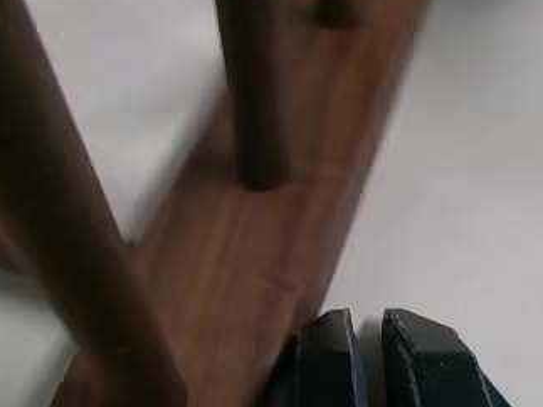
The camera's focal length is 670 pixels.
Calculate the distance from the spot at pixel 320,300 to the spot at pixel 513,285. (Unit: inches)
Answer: ~1.3 in
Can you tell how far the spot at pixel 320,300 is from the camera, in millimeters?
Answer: ~100 mm
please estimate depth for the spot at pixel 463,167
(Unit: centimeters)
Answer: ~12.2 cm
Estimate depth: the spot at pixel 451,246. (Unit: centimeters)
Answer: ~11.1 cm
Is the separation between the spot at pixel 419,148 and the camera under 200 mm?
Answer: yes
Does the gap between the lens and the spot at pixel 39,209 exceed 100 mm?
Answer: no
